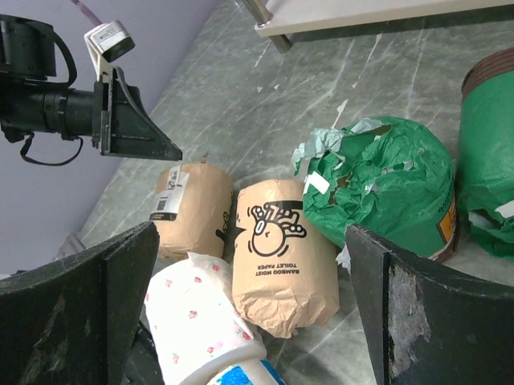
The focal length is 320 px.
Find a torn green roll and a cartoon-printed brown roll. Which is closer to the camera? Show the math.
Torn green roll: pixel (385, 184), depth ≈ 19.9 cm
Cartoon-printed brown roll: pixel (282, 249), depth ≈ 28.7 cm
Depths: 19.9 < 28.7
Closer: torn green roll
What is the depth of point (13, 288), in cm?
6.7
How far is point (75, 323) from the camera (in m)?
0.08
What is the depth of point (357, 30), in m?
0.48
